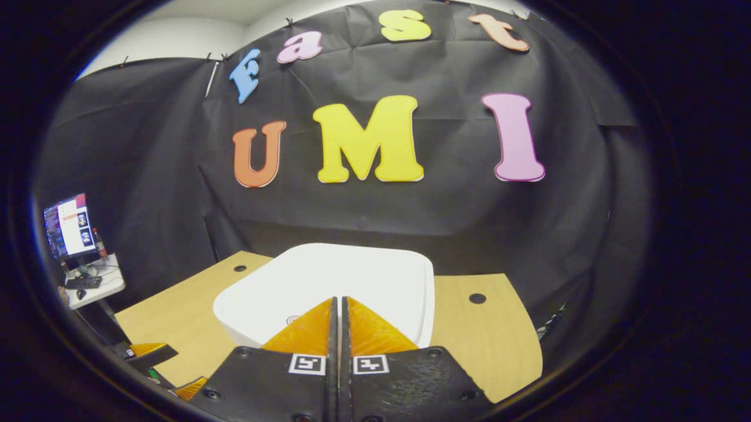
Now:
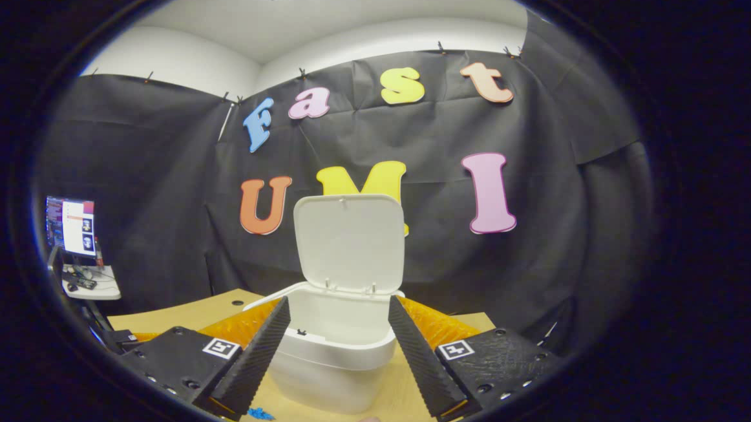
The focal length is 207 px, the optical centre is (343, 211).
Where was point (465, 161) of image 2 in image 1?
[485, 99]
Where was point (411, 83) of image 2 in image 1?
[415, 23]
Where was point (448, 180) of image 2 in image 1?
[467, 118]
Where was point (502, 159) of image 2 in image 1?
[526, 102]
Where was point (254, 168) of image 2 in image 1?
[244, 118]
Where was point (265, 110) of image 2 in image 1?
[252, 60]
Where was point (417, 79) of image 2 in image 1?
[421, 20]
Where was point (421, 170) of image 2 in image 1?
[435, 106]
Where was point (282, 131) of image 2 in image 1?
[272, 77]
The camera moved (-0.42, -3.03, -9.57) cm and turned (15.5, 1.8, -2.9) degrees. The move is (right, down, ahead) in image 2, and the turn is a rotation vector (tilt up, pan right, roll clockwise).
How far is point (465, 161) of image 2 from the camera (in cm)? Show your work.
Match in image 1: (485, 99)
Lens distortion: too large to triangulate
Depth by eye ≈ 58.2 cm
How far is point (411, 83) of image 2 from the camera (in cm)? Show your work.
Match in image 1: (415, 23)
Lens distortion: too large to triangulate
Depth by eye ≈ 68.9 cm
